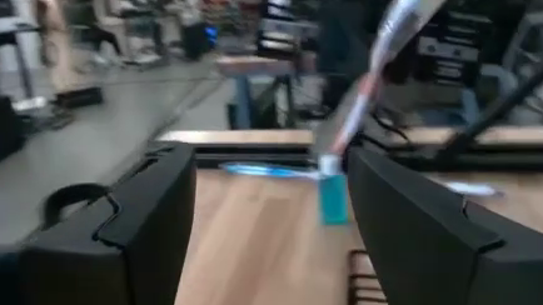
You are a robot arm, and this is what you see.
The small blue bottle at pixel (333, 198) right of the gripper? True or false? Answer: True.
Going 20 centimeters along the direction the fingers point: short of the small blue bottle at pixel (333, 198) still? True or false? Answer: True.
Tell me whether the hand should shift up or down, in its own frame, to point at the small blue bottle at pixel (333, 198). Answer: Down.
